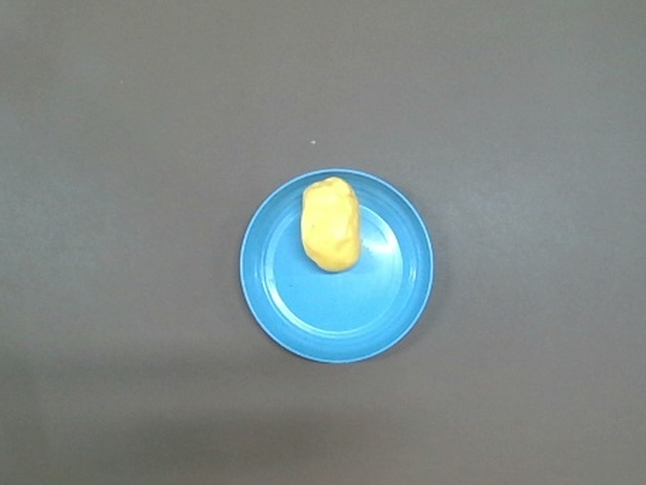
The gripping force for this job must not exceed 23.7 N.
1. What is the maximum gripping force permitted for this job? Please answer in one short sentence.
The maximum permitted gripping force is 23.7 N.
2. How wide does the plate at pixel x=375, y=300 measure? (in millimeters) Reply in plain English.
The plate at pixel x=375, y=300: about 199 millimeters.
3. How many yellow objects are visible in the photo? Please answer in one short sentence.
There is one yellow object.
4. Find the distance between the plate at pixel x=375, y=300 and the camera. (in millimeters) Reply in plain English.
That's 580 millimeters.
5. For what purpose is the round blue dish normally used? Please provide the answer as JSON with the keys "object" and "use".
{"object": "plate", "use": "holding or serving food"}
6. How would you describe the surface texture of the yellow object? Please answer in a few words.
Uneven and lumpy
